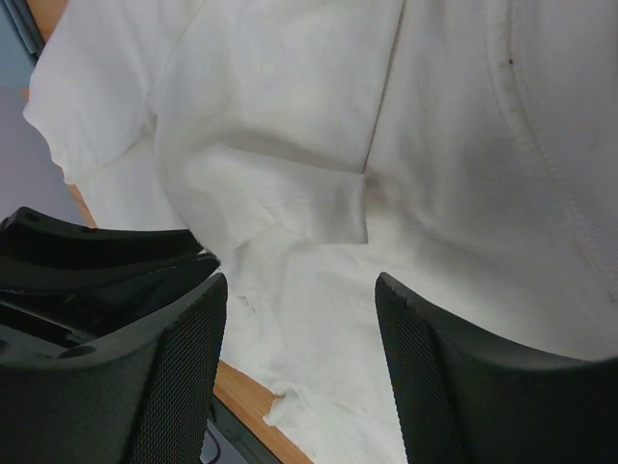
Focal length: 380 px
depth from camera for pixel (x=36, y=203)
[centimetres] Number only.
68.5
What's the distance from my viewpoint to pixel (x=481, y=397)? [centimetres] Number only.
6.1
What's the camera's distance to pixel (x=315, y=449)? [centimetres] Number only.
34.8
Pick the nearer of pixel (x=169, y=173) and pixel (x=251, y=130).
pixel (x=251, y=130)
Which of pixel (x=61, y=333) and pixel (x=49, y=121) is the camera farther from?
pixel (x=49, y=121)
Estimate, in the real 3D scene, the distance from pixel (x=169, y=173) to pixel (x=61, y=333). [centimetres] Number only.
11.3
